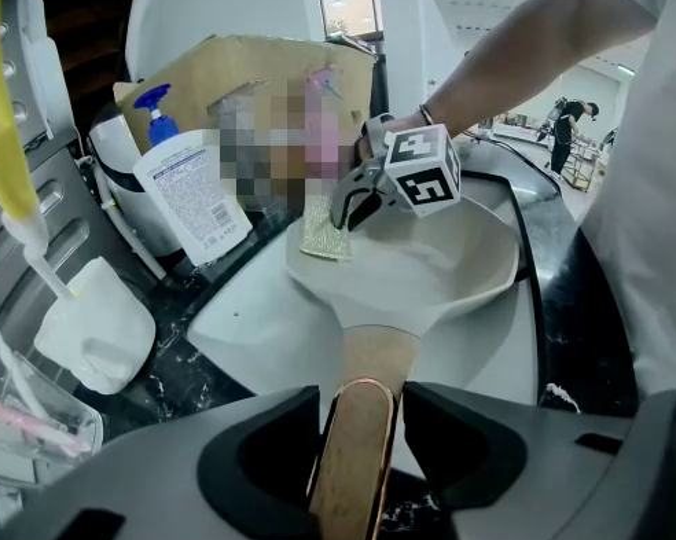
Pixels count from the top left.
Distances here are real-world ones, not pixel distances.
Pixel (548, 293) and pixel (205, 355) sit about 0.295 metres from each other.
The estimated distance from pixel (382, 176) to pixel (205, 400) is 0.265 metres.
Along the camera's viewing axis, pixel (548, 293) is 0.123 metres out.
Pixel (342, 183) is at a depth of 0.267 metres.
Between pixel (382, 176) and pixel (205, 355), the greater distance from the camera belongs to pixel (382, 176).
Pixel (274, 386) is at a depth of 0.140 metres.
